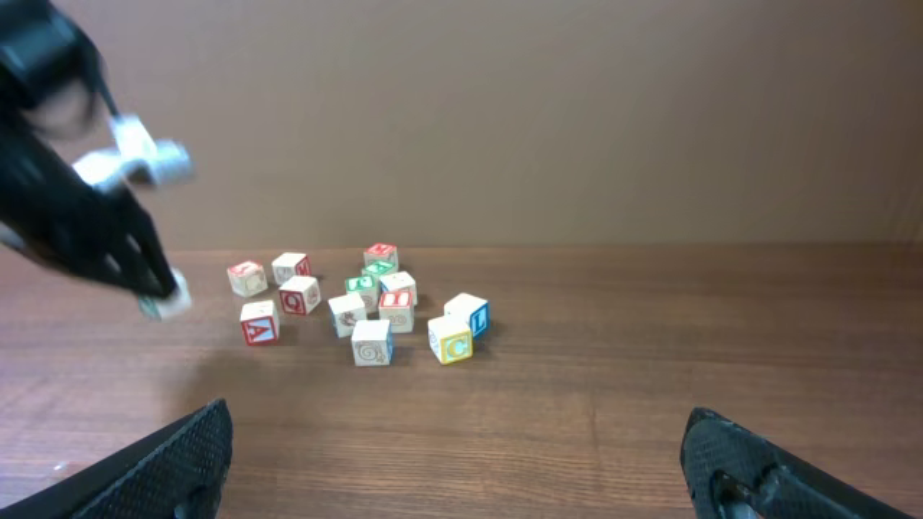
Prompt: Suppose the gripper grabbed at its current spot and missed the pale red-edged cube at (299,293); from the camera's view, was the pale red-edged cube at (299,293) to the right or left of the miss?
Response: left

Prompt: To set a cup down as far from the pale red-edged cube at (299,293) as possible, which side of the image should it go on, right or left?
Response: right

